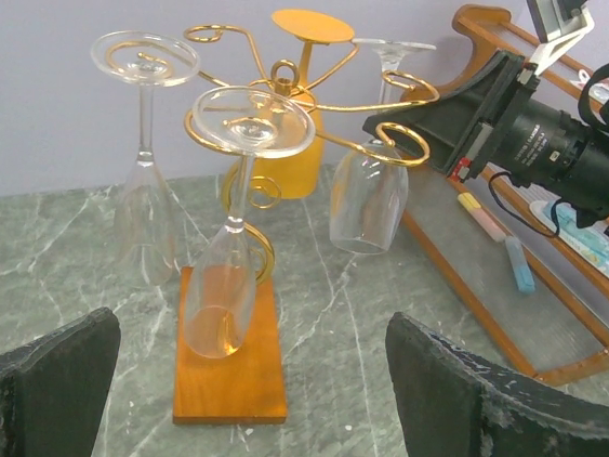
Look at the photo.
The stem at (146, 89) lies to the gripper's left.
